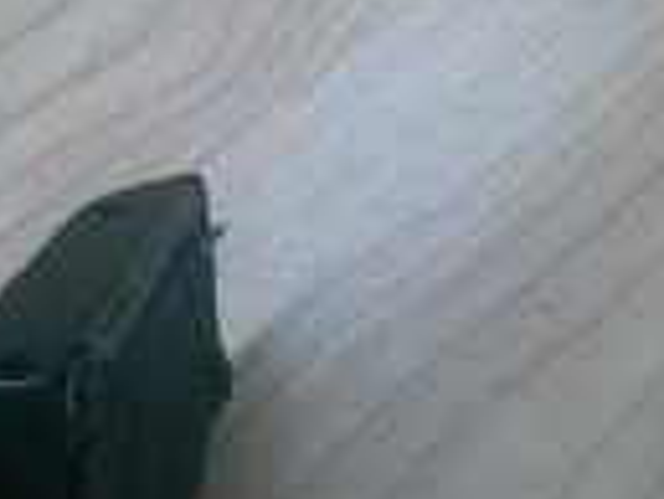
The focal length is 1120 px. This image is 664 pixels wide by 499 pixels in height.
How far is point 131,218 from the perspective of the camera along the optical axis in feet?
0.29

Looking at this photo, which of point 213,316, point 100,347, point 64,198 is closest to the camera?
point 100,347

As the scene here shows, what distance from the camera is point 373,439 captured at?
4.10 inches

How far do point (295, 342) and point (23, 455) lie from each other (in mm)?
46

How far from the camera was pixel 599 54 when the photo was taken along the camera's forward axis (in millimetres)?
122

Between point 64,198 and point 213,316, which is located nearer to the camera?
point 213,316

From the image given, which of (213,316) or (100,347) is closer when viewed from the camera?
(100,347)

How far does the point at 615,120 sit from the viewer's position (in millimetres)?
118

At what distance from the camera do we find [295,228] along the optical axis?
0.379 feet

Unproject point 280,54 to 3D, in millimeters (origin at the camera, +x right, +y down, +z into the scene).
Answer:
(-5, -22, 126)

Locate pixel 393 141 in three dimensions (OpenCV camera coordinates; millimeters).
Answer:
(7, -11, 119)

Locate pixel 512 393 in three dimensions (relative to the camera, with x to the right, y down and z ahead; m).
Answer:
(0.017, 0.014, 0.105)

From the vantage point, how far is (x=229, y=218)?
0.12 m

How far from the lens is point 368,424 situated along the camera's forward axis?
10.5 cm

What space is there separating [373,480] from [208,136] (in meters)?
0.04

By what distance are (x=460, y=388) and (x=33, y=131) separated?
0.05 metres

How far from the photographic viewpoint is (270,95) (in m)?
0.12

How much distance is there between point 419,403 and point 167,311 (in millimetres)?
32

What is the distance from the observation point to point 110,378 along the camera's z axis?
0.233ft

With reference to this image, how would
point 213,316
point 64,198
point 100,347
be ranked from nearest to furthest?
point 100,347 < point 213,316 < point 64,198

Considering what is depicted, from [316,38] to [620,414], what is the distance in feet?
0.18

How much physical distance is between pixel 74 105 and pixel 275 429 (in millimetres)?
44
